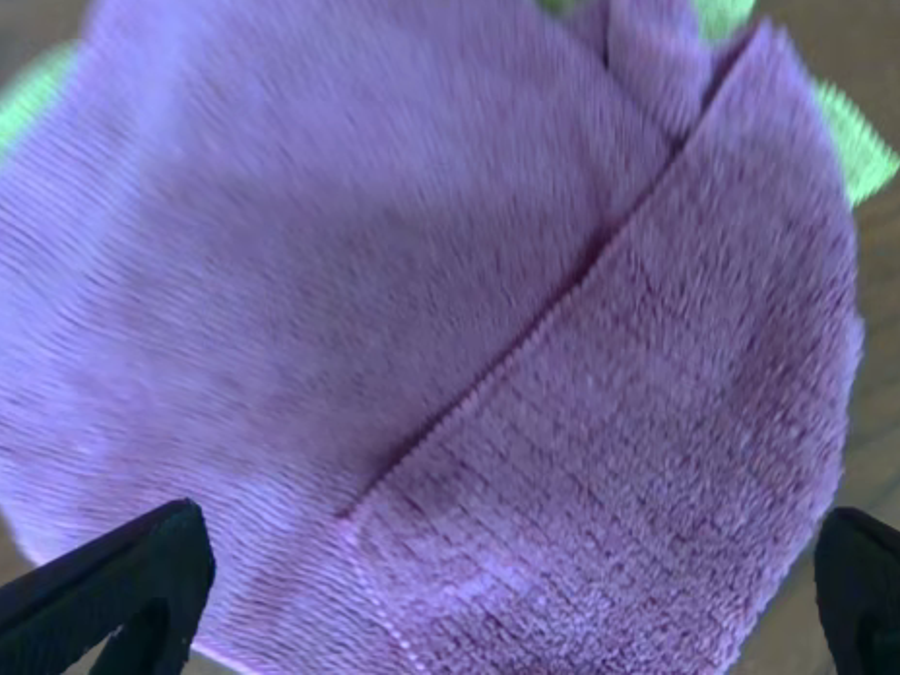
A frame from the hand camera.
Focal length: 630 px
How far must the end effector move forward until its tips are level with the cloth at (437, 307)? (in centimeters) Roughly 7.1 centimeters ahead of the tips.
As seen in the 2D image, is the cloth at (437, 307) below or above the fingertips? The cloth at (437, 307) appears above the fingertips in the 2D image.
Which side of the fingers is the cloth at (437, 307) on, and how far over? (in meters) 0.017 meters left to line up with the cloth at (437, 307).
